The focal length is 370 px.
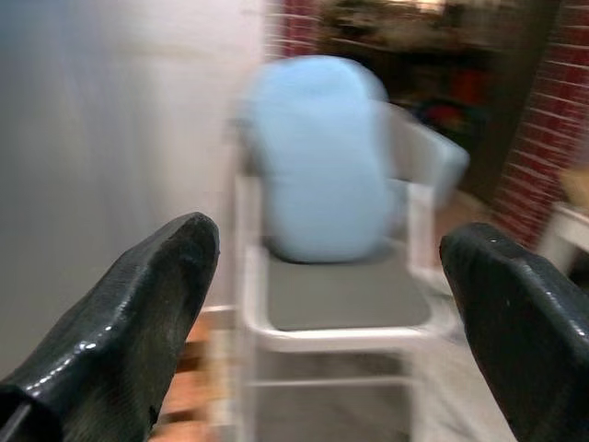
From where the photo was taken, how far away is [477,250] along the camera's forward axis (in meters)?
0.089

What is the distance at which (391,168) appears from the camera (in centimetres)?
83.2

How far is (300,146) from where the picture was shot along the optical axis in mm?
770

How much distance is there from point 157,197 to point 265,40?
0.443m

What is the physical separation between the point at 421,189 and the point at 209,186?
0.522m

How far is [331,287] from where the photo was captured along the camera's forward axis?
76.0 centimetres

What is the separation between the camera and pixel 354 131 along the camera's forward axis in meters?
0.783

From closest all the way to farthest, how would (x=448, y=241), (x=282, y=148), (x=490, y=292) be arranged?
(x=490, y=292) → (x=448, y=241) → (x=282, y=148)

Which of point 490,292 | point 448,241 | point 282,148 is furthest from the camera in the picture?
point 282,148

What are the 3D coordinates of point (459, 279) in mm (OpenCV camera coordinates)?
(43, 16, 97)

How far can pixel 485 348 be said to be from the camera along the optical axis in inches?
3.25

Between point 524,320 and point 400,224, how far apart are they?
0.850 metres

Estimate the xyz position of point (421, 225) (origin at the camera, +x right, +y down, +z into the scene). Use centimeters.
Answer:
(29.2, 1.8, 85.2)

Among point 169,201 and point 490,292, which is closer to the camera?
point 490,292

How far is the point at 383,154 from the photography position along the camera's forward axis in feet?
2.696

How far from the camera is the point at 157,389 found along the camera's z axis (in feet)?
0.226

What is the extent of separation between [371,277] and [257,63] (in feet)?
1.773

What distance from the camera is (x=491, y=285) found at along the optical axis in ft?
0.256

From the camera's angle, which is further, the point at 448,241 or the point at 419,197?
the point at 419,197

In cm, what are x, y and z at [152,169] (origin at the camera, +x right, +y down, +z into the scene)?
(-33.8, -11.2, 86.7)

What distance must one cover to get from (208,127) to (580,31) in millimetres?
1061

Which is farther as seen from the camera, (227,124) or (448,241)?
(227,124)
